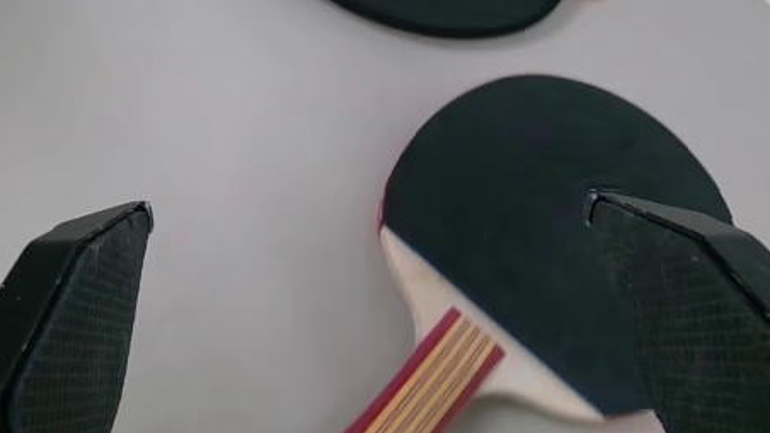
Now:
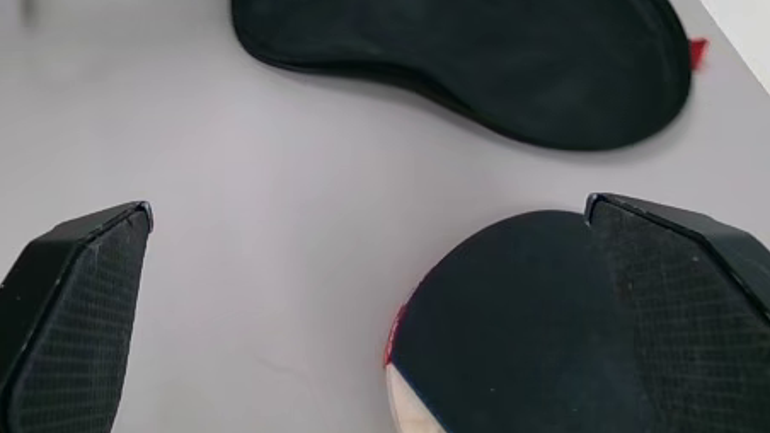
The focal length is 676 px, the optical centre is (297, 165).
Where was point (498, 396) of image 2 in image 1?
[492, 240]
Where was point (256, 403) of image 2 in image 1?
[261, 282]
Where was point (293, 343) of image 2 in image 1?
[288, 224]
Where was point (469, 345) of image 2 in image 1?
[456, 199]
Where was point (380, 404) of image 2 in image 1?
[378, 265]
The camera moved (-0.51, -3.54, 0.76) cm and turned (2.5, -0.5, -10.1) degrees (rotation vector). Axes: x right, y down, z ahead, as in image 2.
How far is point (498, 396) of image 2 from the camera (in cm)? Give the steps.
Match in image 1: (492, 240)
Lens distortion: small
Corrected for the turn = (492, 240) rotated by (-2.5, 0.5, 10.1) degrees = (481, 304)
Shift in y = 304 − 396 = -92 px
Pixels from centre = 304 − 165 = 139 px
Depth = (focal length × move down − pixels from centre × move ahead) ÷ shift = (676 × (-3.54) − 139 × 0.76) ÷ (-92) = (-2393.04 − 105.64) ÷ (-92) = -2498.68 ÷ (-92) = 27.2 cm
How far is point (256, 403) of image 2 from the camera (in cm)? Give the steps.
Match in image 1: (261, 282)
Lens distortion: small
Corrected for the turn = (261, 282) rotated by (-2.5, 0.5, 10.1) degrees = (244, 305)
Shift in y = 305 − 403 = -98 px
Pixels from centre = 305 − 165 = 140 px
Depth = (focal length × move down − pixels from centre × move ahead) ÷ shift = (676 × (-3.54) − 140 × 0.76) ÷ (-98) = (-2393.04 − 106.4) ÷ (-98) = -2499.44 ÷ (-98) = 25.5 cm
